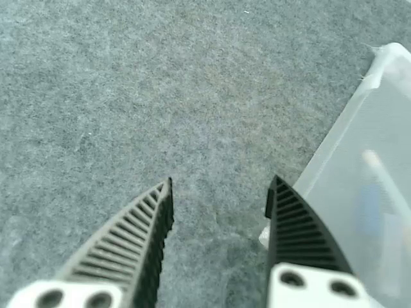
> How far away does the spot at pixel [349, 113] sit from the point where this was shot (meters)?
0.261
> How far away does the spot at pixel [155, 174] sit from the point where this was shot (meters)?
0.204
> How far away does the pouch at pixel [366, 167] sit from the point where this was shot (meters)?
0.248
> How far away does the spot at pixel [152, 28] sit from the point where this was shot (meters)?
0.240
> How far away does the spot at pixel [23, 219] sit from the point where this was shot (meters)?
0.178
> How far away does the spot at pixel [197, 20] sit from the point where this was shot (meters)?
0.253
